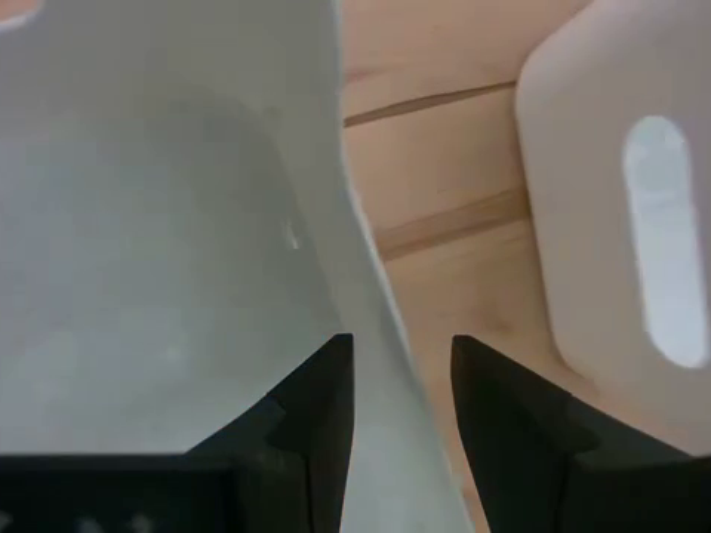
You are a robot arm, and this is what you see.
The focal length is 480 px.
> How far does the camera sit from the surface at (476, 250)?
(1) 271 mm
(2) 164 mm
2
> What's the range from the camera to the surface at (168, 270)?
(1) 143 mm
(2) 219 mm
1
> Which has the larger distance to the camera, the surface at (504, 208) or the surface at (129, 345)?
(1) the surface at (129, 345)
(2) the surface at (504, 208)
2
> What depth does the camera see the surface at (396, 364) at?
(1) 623 mm
(2) 82 mm
(3) 162 mm
(4) 317 mm
3
> What depth would a depth sensor at the camera report for the surface at (445, 403)?
(1) 168 mm
(2) 38 mm
(3) 80 mm
1
> how far away is the surface at (129, 345) from the surface at (445, 403)
(1) 207 mm
(2) 105 mm
2
> Guess how far the surface at (357, 57) is from the lens.
(1) 148 mm
(2) 85 mm
1
